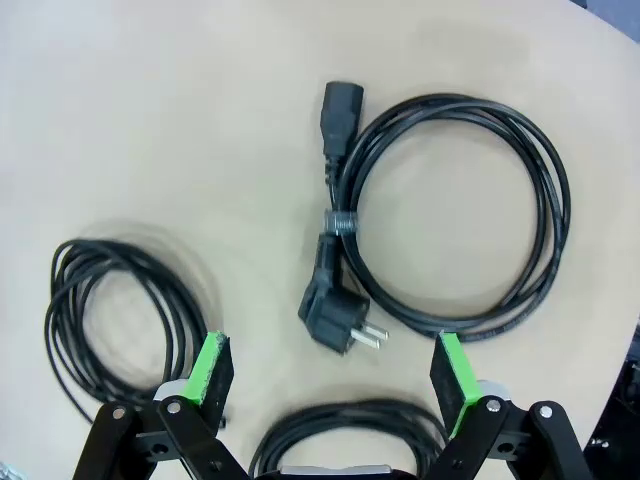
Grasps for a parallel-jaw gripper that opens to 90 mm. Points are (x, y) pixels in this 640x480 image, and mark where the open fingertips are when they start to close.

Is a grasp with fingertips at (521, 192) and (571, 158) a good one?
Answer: Yes

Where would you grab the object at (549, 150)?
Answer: [[308, 206], [374, 214]]

